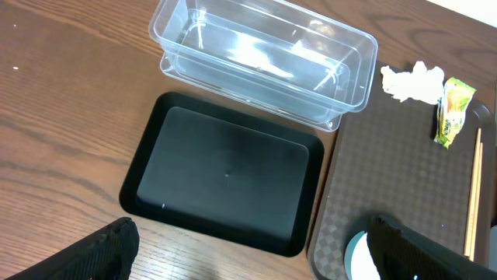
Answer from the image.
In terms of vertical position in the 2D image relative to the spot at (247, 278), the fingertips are further up.
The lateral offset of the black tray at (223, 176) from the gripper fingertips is 4.3 centimetres to the left.
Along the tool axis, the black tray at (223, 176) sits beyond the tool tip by 26.3 centimetres.
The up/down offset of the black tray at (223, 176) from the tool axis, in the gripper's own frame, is 15.5 centimetres down.
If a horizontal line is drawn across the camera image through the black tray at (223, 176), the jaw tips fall below it.
